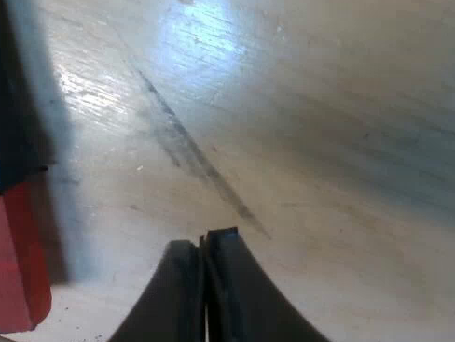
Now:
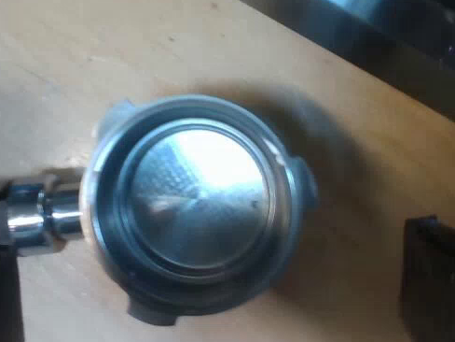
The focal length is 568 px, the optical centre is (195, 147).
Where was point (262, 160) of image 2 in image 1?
out of view
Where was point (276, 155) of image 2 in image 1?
out of view
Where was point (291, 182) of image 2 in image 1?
out of view
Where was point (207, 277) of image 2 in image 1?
out of view
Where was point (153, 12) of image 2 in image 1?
out of view
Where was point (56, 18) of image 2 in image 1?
out of view
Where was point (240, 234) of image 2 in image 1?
out of view
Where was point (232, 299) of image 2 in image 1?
out of view
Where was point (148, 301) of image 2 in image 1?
out of view
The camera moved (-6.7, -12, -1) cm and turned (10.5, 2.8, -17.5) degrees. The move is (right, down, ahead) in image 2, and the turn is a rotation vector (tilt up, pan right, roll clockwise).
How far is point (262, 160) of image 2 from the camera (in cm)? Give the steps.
Match in image 1: out of view, so can't triangulate
Estimated depth ≈ 15.9 cm
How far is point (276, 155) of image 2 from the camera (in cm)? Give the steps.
Match in image 1: out of view, so can't triangulate
Estimated depth ≈ 15.0 cm
